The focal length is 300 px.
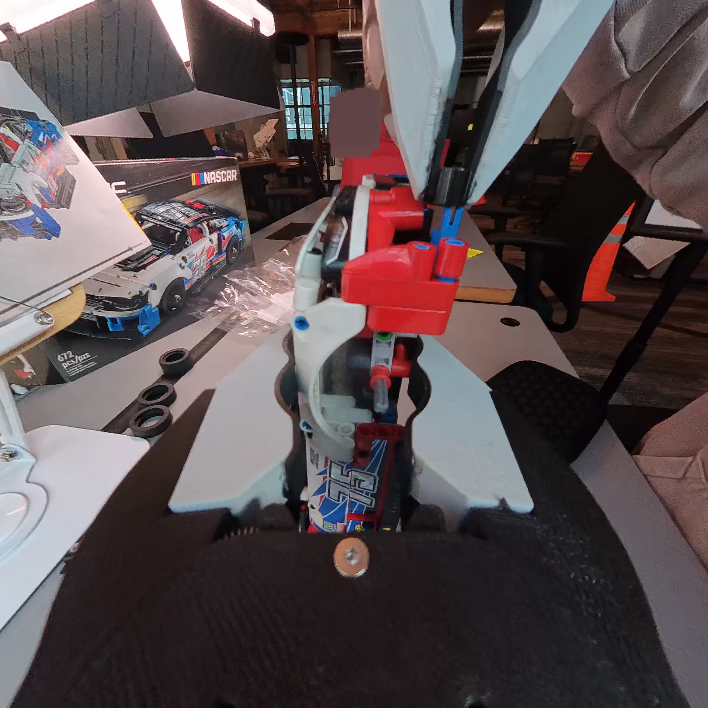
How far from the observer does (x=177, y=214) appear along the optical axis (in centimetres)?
48.1

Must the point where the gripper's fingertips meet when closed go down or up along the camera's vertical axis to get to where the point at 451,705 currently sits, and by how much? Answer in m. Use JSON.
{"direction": "down", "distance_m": 0.058}

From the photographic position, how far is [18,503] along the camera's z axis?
273mm

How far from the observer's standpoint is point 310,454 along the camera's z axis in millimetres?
143

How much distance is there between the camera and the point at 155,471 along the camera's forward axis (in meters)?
0.068

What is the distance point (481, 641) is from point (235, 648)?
3.4 centimetres

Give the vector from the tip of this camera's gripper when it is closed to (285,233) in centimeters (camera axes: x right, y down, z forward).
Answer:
(-23.3, -39.5, 85.7)

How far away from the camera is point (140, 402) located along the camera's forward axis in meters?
0.376

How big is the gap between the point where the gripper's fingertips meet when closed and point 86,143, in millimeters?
558

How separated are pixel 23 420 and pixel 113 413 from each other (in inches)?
4.11

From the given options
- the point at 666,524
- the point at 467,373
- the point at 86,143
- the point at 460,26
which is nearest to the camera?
the point at 460,26

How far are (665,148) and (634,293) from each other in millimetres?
2996

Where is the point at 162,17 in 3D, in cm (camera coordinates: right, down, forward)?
(-17.1, -30.0, 26.5)

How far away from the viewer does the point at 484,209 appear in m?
1.396

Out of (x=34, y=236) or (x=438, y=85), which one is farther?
(x=34, y=236)

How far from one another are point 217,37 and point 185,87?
67mm

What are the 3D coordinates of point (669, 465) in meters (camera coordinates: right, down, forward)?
(0.316, 0.112, 0.298)

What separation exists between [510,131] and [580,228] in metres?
1.302

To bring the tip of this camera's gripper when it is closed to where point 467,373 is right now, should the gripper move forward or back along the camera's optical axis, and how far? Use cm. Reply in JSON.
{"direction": "back", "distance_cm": 5.2}

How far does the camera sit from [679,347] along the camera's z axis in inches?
70.17

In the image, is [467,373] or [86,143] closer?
[467,373]

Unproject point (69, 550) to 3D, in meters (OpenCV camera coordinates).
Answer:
(-0.239, 0.165, 0.250)

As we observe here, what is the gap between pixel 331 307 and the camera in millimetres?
87

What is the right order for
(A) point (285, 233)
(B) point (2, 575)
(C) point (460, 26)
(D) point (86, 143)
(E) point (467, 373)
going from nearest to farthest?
1. (C) point (460, 26)
2. (E) point (467, 373)
3. (B) point (2, 575)
4. (D) point (86, 143)
5. (A) point (285, 233)

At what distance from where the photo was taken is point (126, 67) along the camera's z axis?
287mm

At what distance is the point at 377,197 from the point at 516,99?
0.038 metres

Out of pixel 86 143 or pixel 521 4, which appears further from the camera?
pixel 86 143
